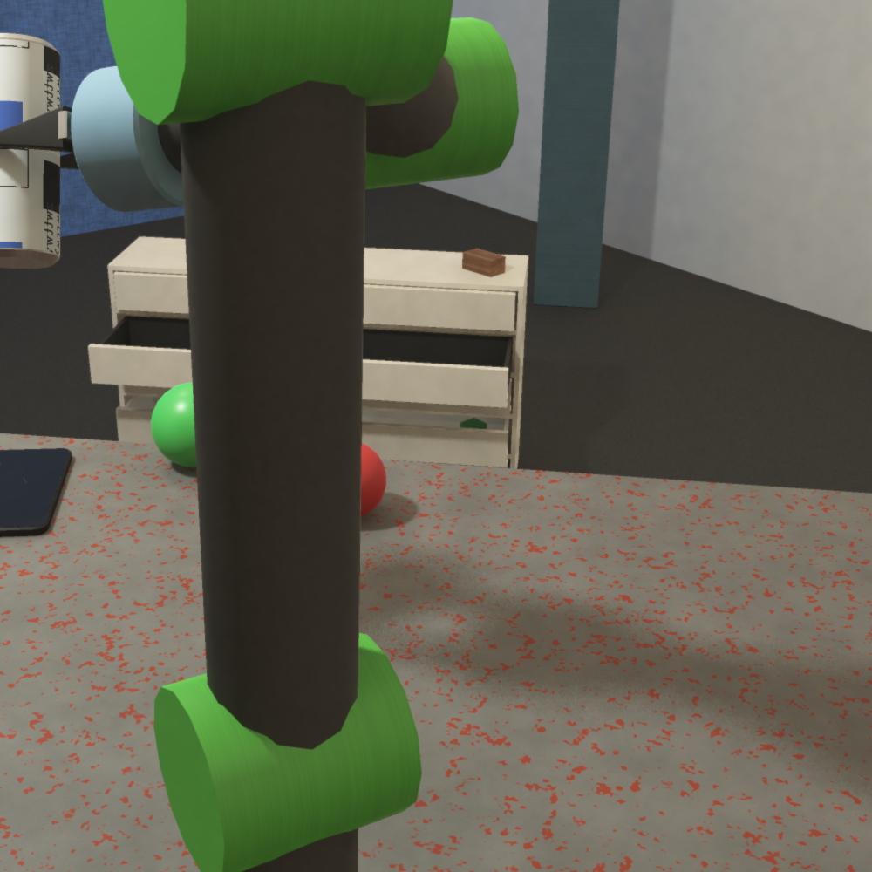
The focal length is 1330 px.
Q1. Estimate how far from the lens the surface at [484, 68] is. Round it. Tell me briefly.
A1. 27 inches.

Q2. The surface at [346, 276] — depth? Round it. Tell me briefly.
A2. I'd say 18 inches.

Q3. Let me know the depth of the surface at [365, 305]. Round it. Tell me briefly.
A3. I'd estimate 98 inches.

